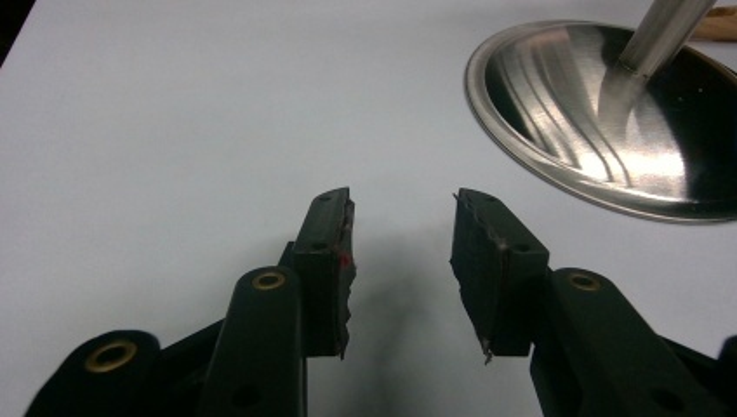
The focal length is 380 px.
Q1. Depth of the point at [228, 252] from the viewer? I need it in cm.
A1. 12.9 cm

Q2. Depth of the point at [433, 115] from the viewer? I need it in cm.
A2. 17.6 cm

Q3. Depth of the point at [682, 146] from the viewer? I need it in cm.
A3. 15.9 cm

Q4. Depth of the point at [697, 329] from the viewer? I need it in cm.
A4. 11.6 cm

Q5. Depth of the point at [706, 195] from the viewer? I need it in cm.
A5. 14.5 cm

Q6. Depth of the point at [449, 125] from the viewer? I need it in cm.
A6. 17.2 cm

